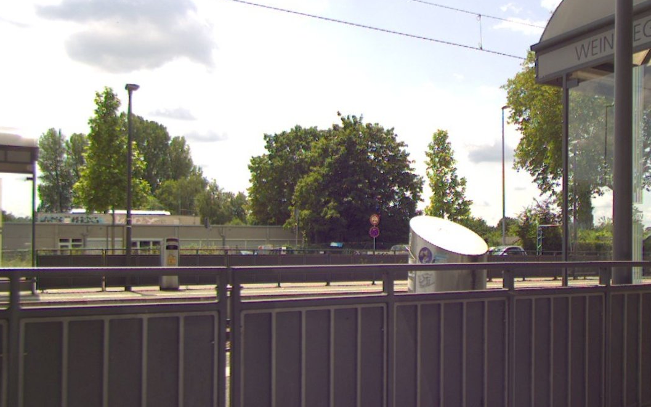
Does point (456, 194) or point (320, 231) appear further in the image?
point (320, 231)

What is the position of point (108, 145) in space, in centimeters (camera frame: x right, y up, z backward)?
(-1034, 265, -2992)

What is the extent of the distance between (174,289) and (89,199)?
18856mm

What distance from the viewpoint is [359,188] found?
201 feet

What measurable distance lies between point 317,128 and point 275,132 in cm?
1124

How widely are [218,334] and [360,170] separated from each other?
5541cm

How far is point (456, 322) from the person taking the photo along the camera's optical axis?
9.24 feet

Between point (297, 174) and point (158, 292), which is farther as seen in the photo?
point (297, 174)

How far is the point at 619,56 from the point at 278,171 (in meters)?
73.0

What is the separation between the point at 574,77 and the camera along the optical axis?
582 cm

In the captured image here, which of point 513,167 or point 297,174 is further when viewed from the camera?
point 297,174

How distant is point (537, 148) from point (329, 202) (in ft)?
79.4

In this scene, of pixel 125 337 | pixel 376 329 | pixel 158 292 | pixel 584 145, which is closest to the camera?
pixel 125 337

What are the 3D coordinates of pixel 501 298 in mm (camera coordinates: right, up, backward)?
(869, -448, -2920)

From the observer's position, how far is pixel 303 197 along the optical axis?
63.5m

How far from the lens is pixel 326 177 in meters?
64.2

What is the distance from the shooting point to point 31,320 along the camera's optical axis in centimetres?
1054

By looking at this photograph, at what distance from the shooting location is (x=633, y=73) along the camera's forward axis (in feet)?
14.8

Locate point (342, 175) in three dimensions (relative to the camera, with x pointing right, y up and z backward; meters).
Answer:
(1.79, 2.68, -61.99)

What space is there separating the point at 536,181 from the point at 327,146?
25.9 meters

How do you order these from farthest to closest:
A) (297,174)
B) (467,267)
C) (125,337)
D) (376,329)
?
1. (297,174)
2. (376,329)
3. (125,337)
4. (467,267)

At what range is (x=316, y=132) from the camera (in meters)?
68.3

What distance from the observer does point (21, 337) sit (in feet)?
31.0
